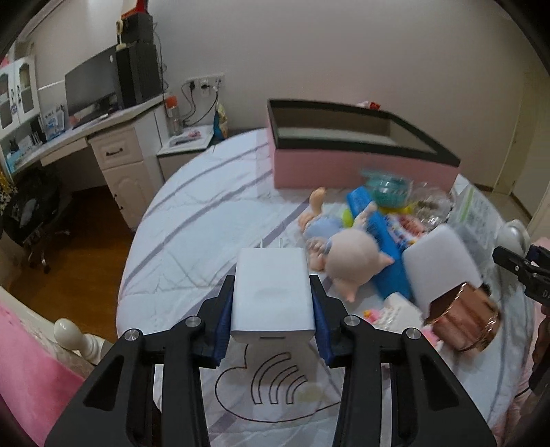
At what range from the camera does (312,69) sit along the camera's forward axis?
1046 millimetres

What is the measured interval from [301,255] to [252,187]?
0.134 meters

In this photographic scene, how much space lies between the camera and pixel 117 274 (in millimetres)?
956

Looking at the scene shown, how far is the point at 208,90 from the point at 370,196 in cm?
130.8

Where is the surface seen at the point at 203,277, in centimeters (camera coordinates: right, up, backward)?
(-4.8, -3.7, -14.5)

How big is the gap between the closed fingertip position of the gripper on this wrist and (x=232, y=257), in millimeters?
42

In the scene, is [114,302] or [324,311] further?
[114,302]

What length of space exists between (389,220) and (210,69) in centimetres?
136.3

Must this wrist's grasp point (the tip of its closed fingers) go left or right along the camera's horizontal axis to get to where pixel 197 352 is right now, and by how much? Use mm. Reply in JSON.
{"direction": "left", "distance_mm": 25}

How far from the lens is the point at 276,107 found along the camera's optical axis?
1.196ft

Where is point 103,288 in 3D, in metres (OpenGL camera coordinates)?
(-0.935, -0.349, -0.885)

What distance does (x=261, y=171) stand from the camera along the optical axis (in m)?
0.258

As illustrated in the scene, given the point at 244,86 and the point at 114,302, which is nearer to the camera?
the point at 114,302

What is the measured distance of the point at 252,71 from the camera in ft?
3.436

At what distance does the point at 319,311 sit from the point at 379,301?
0.073 m

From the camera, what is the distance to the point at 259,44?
91.9cm

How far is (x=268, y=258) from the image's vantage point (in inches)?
4.42

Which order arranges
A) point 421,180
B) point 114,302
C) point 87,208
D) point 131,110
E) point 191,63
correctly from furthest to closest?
point 87,208
point 191,63
point 114,302
point 131,110
point 421,180

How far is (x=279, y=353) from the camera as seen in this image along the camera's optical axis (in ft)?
0.350

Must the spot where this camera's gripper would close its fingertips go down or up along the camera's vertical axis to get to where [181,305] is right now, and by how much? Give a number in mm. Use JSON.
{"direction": "down", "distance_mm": 19}

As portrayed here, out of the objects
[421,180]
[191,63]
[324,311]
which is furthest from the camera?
[191,63]

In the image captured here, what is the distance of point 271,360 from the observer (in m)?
0.104

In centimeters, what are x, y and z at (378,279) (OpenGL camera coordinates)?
(8.0, -3.9, -13.8)

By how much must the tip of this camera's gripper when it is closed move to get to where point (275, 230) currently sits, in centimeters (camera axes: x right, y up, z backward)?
(0.5, 3.1, -5.0)

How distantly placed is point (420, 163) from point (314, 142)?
0.476 feet

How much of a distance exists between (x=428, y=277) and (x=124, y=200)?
130.3cm

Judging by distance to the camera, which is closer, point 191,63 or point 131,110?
point 131,110
